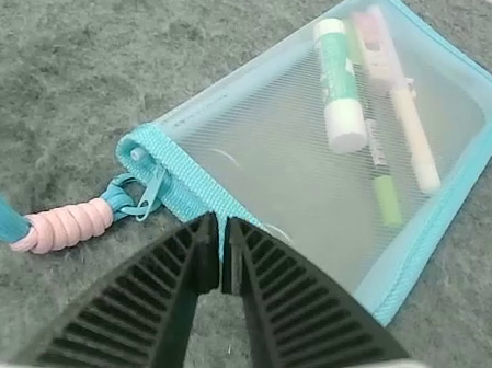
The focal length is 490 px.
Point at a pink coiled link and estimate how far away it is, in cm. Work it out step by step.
Pixel: (65, 225)
Edge pixels: (56, 208), (66, 247)
Size in the image = sqrt((66 - 56)^2 + (247 - 208)^2) = 40 px
Physical size: about 1.6 cm
Distance from the camera = focal length * physical size / size in the image = 490 * 1.6 / 40 = 19.6 cm
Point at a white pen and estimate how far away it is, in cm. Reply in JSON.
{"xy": [413, 136], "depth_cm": 31.4}
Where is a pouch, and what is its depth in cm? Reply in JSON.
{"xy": [261, 152], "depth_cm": 27.1}
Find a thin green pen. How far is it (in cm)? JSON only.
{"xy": [381, 190], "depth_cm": 28.1}
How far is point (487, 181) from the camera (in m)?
0.308
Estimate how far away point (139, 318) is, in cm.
9.2
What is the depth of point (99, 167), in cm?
23.1
